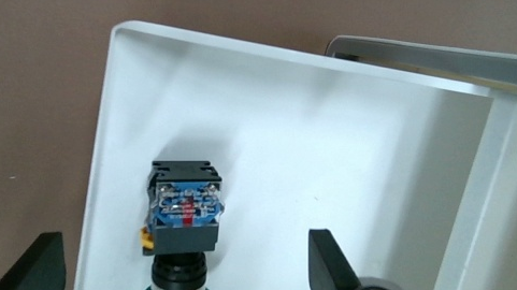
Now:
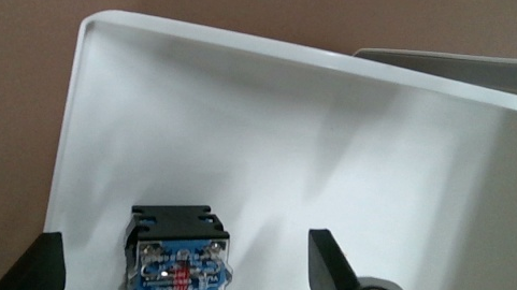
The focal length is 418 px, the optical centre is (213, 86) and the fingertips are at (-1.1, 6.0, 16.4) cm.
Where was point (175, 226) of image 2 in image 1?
[183, 173]
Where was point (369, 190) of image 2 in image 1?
[336, 145]
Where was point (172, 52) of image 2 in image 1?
[186, 51]
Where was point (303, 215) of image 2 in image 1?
[285, 162]
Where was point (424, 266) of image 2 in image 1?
[384, 201]
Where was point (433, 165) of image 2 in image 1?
[390, 128]
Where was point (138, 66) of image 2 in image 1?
[158, 61]
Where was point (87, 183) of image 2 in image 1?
[120, 147]
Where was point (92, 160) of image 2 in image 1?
[124, 128]
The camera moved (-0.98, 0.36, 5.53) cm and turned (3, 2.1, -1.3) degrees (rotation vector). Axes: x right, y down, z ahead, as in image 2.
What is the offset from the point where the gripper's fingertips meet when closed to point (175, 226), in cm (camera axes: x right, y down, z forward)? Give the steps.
Match in image 1: (183, 173)
Lens distortion: small
With the camera's turn undone = (183, 173) rotated by (-3, -2.1, 1.3) degrees = (165, 196)
Disparity in y = 196 - 226 = -30 px
Pixels from centre = 196 - 86 = 110 px
Depth = (focal length * move down - pixels from centre * move ahead) / disparity = (418 * 0.36 - 110 * 5.53) / (-30) = (150.48 - 608.3) / (-30) = -457.82 / (-30) = 15.3 cm
Right of the camera = (x - centre x) * depth / focal length = (175 - 213) * 15.3 / 418 = -1.4 cm
Down from the camera = (y - centre y) * depth / focal length = (226 - 86) * 15.3 / 418 = 5.1 cm
Offset = (right, down, depth) - fingertips = (-1.4, 5.1, 15.3) - (-1.1, 6.0, 16.4) = (-0.3, -0.9, -1.1) cm
Would closing now pinch that exact spot? yes
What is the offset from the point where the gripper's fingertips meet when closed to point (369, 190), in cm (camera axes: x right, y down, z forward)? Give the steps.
Match in image 1: (336, 145)
Lens distortion: small
With the camera's turn undone = (336, 145) rotated by (-3, -2.1, 1.3) degrees = (319, 169)
Disparity in x = 319 - 369 = -50 px
Pixels from centre = 319 - 213 = 106 px
Depth = (focal length * move right - pixels from centre * move ahead) / disparity = (418 * (-0.98) - 106 * 5.53) / (-50) = (-409.64 - 586.18) / (-50) = -995.82 / (-50) = 19.9 cm
Right of the camera = (x - centre x) * depth / focal length = (369 - 213) * 19.9 / 418 = 7.4 cm
Down from the camera = (y - centre y) * depth / focal length = (190 - 86) * 19.9 / 418 = 5.0 cm
Offset = (right, down, depth) - fingertips = (7.4, 5.0, 19.9) - (-1.1, 6.0, 16.4) = (8.5, -1.0, 3.5) cm
Would closing now pinch that exact spot? no
